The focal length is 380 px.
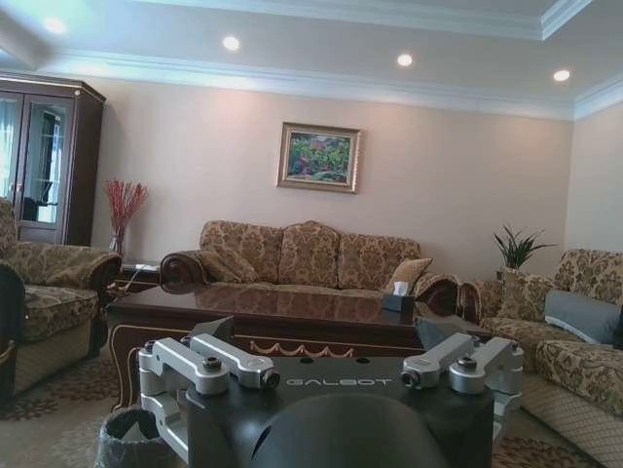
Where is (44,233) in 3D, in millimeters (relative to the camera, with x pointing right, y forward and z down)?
(-2292, 3299, -26)

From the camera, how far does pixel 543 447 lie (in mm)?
1709

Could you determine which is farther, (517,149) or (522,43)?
(517,149)

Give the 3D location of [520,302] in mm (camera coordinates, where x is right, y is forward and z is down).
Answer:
(1363, 2416, 423)

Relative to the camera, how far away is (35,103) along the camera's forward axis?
3326 millimetres

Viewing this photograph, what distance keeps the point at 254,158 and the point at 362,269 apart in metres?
1.515

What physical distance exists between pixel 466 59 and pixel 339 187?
61.93 inches

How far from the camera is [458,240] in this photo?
3796 millimetres

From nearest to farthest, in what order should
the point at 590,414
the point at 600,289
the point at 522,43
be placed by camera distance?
the point at 590,414 < the point at 600,289 < the point at 522,43

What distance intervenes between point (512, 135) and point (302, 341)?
3373 mm

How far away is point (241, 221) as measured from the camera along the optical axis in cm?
376.8

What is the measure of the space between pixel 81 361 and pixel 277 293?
124.0cm

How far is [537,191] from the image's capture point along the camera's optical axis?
3.829 metres

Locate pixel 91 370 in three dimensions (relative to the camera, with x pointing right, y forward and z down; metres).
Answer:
(-1.221, 2.139, 0.756)

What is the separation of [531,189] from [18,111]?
4870 mm

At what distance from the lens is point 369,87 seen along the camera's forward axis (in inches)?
149.68

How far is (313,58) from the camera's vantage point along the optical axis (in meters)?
3.499

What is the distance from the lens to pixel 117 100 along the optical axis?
3.740 metres

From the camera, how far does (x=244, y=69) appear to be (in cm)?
376.4

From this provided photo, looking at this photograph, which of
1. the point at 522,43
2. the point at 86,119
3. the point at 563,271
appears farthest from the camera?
the point at 86,119

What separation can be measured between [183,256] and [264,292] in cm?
85.3

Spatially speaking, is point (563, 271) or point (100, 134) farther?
point (100, 134)
